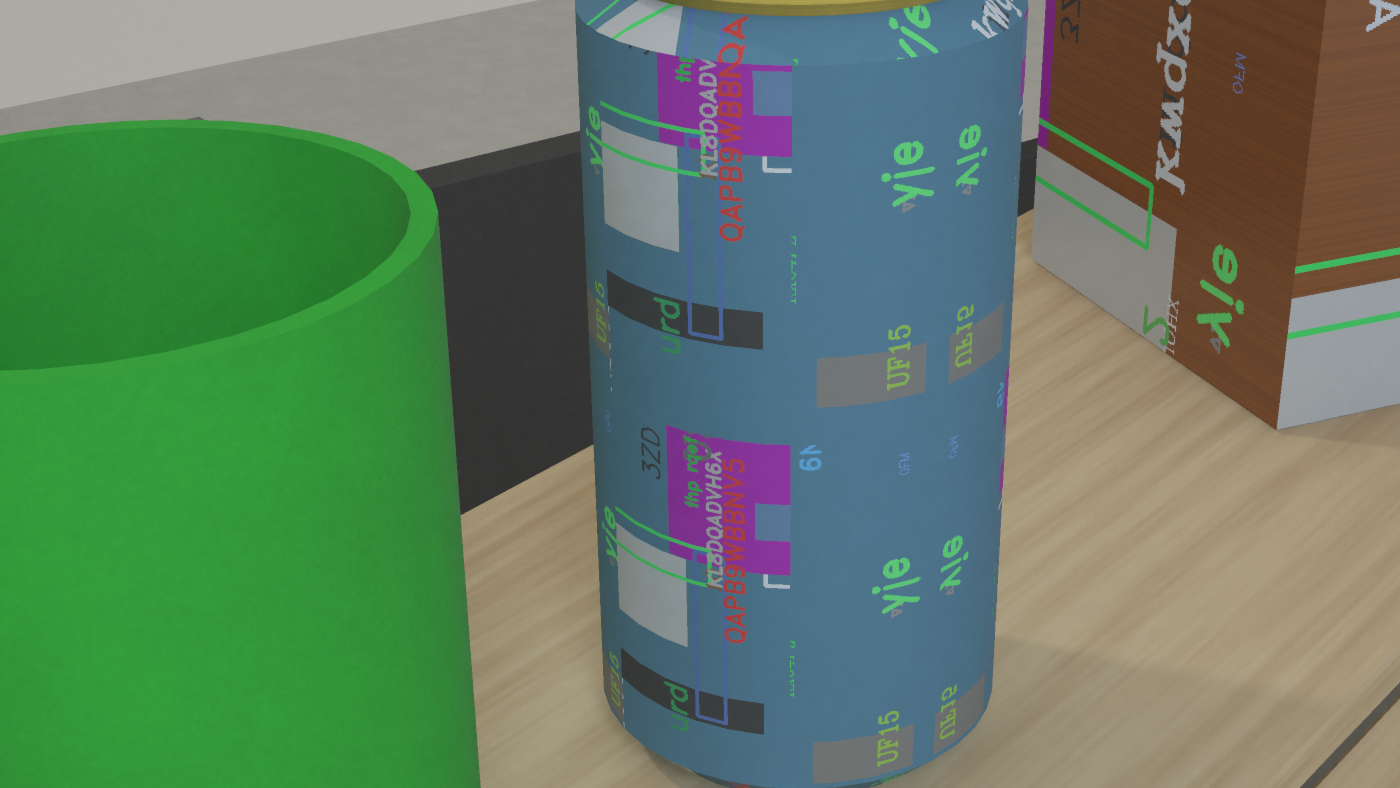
Who's closer to the camera, the spot at (1395, 530) or the spot at (197, 626)? Use a full sentence.
Looking at the spot at (1395, 530) and the spot at (197, 626), what sits nearer the lens is the spot at (197, 626).
What's the depth of the spot at (1221, 296) in this frame? Use a full sentence.
From where the picture was taken, the spot at (1221, 296) is about 43.4 centimetres away.
distance camera the spot at (61, 540)
Use a full sentence.
The distance between the lens and the spot at (61, 540) is 20.6 centimetres.
Would you say the spot at (1239, 409) lies more than 110 centimetres from where the camera is?
no
